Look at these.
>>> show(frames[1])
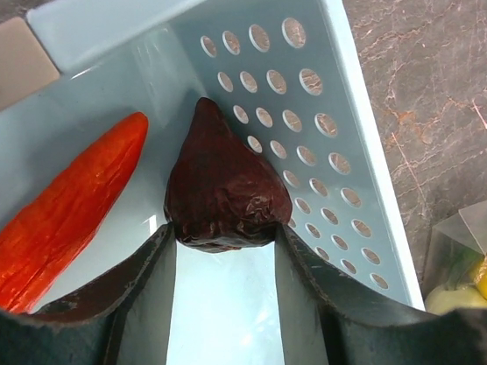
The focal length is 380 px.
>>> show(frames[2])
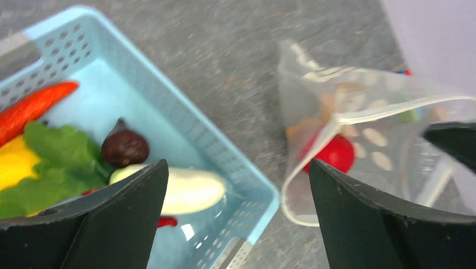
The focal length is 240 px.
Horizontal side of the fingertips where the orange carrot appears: left
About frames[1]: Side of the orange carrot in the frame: left.
